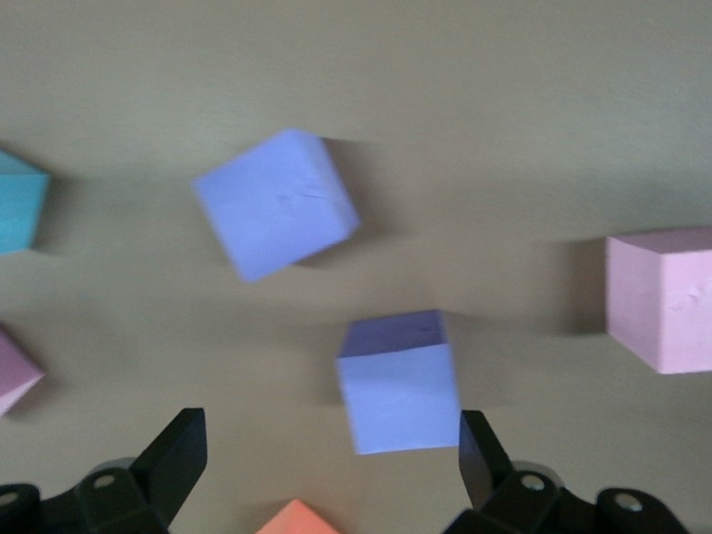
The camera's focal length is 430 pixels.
Work out how far the spot at pixel (515, 432) is from the camera's viewpoint. Round it.
=> about 30 centimeters
Work out how far the spot at pixel (431, 233) is from the camera's viewpoint. Round it.
=> about 27 centimeters
Work out how far the spot at pixel (257, 65) is from the camera's viewpoint. Round it.
=> about 26 centimeters
